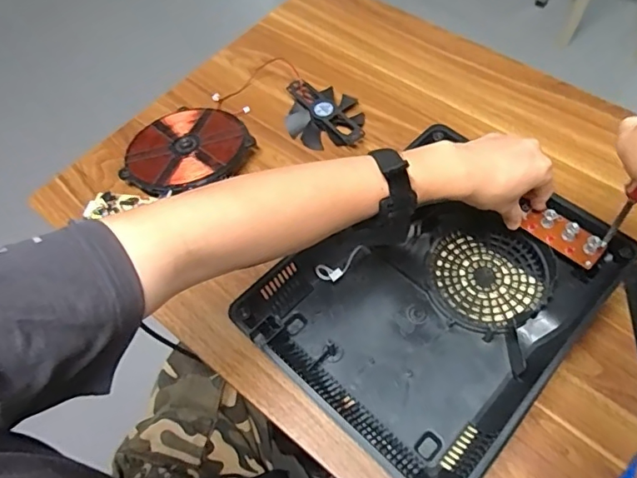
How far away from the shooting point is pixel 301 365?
52.3cm

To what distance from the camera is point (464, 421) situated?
0.475m

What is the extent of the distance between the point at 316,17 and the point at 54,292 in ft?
2.168

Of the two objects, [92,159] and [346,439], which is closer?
[346,439]

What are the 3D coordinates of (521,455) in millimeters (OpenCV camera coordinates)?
(192, 205, 475)

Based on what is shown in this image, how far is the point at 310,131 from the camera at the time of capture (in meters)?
0.705

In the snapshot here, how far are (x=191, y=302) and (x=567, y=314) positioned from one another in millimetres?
406

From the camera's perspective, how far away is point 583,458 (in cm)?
46.6

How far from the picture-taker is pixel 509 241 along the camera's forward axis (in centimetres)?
57.8

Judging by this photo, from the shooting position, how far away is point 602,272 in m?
0.528

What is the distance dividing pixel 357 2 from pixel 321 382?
62.6 cm

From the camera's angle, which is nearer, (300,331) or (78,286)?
(78,286)

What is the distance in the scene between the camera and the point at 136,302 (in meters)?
0.346

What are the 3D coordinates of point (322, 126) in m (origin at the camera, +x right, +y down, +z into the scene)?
(0.007, -0.154, 0.700)

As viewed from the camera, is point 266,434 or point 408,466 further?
point 266,434

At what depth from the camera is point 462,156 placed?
0.456 meters

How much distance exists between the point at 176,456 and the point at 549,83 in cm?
72.0

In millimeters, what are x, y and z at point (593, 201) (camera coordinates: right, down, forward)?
(342, -46, 620)

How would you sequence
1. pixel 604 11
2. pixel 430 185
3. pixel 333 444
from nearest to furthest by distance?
1. pixel 430 185
2. pixel 333 444
3. pixel 604 11

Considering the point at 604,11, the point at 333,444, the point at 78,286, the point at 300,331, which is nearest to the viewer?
the point at 78,286

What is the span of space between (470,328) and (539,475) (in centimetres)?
14.7

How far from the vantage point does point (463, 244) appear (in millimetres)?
575

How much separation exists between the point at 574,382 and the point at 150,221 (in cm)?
43.2
